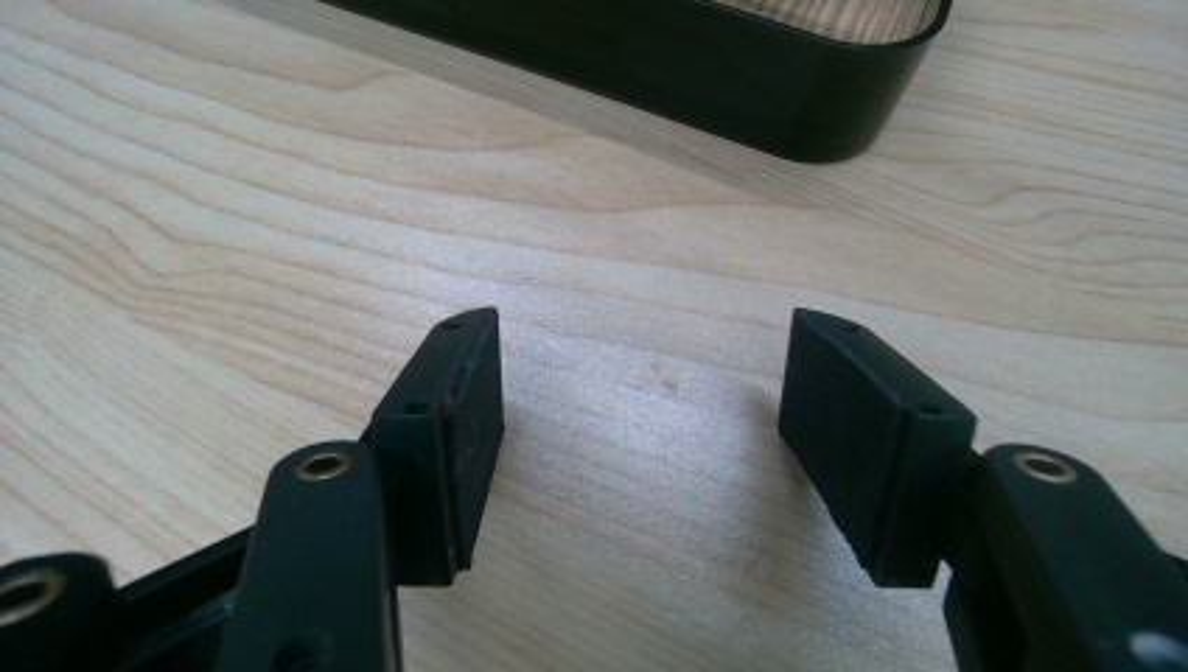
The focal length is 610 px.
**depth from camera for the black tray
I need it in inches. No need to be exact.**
5 inches

